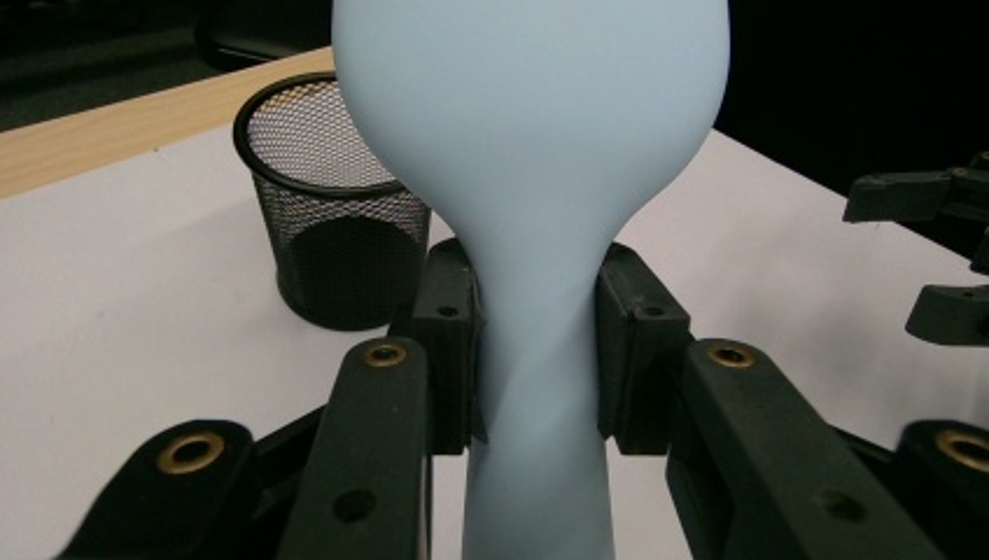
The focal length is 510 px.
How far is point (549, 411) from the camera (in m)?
0.09
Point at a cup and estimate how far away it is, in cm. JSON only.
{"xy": [344, 218], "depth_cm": 20.7}
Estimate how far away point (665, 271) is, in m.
0.34
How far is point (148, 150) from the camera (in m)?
0.36
